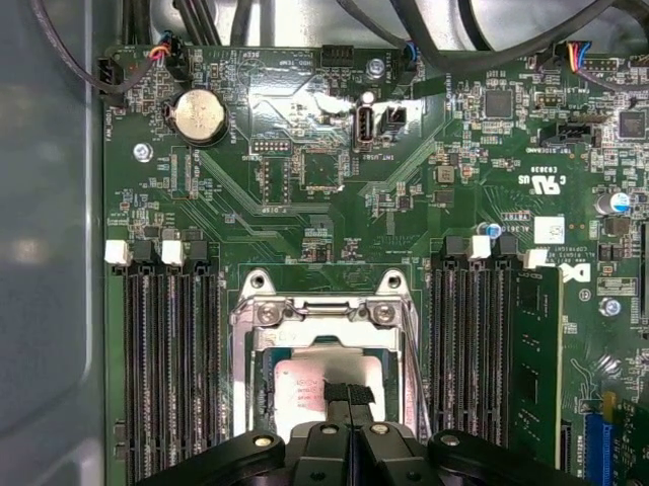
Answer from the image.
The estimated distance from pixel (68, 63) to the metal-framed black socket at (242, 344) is 11.9 cm.
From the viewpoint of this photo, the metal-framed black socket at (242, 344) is 16.5 cm away.
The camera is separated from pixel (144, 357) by 16.4 cm.
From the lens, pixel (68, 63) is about 13.3 cm away.
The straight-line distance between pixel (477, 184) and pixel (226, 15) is 13.5 cm.
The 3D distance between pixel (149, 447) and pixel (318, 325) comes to 8.7 cm.
